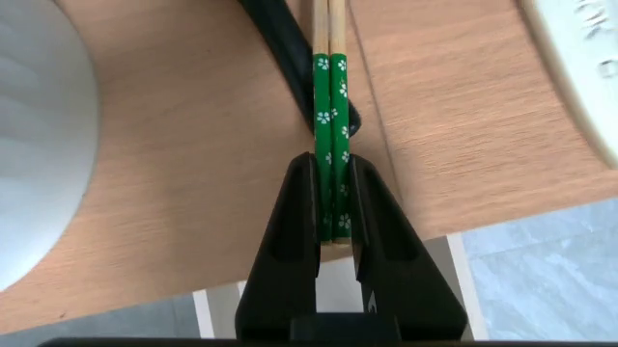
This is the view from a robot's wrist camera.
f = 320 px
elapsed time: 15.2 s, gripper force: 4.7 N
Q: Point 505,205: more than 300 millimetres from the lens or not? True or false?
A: false
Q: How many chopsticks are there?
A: There are two chopsticks.
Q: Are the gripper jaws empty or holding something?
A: Holding something
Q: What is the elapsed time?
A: 15.2 s
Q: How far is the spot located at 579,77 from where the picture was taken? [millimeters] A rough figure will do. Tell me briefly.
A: 145 millimetres or so.
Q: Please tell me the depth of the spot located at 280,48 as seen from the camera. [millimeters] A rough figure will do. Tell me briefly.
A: 144 millimetres, roughly.
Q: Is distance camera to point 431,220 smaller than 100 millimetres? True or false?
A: false
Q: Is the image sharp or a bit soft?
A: The image is a bit soft.
